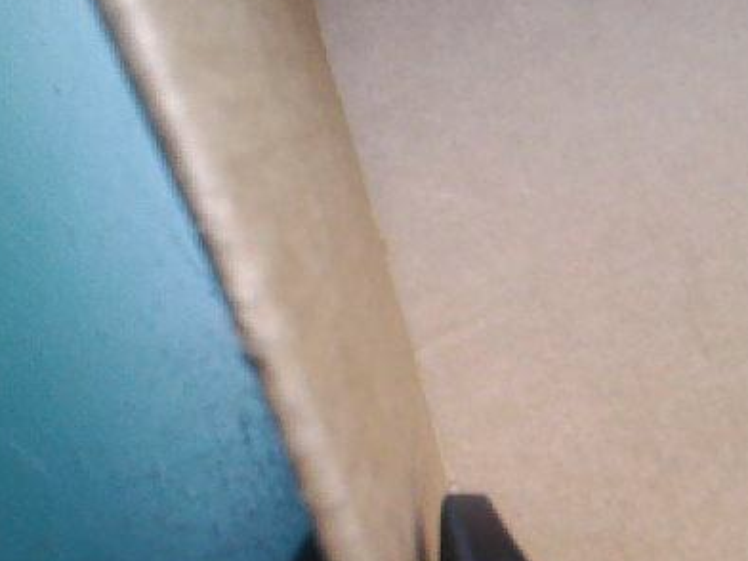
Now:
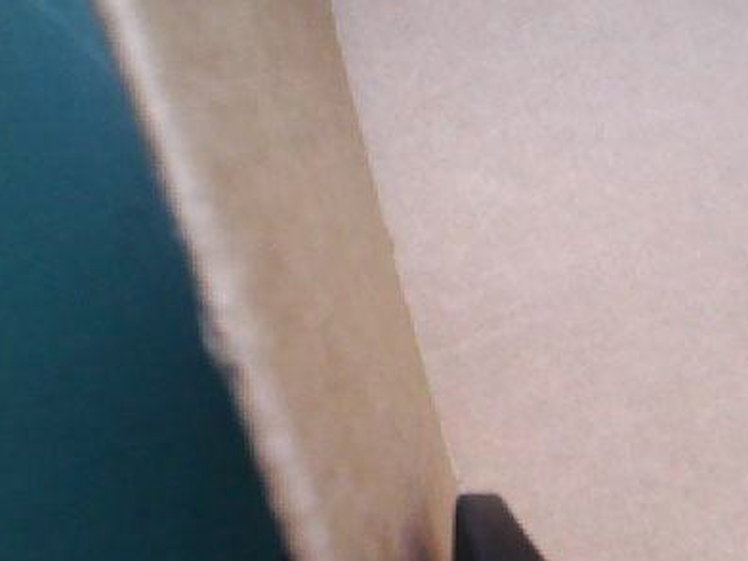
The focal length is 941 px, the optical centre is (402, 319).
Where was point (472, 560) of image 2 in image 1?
on the gripper
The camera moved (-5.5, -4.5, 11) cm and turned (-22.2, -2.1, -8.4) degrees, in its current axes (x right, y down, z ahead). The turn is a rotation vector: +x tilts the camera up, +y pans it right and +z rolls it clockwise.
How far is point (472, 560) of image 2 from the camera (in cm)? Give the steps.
In image 1: it moves with the camera, so can't triangulate
Depth: about 9.9 cm
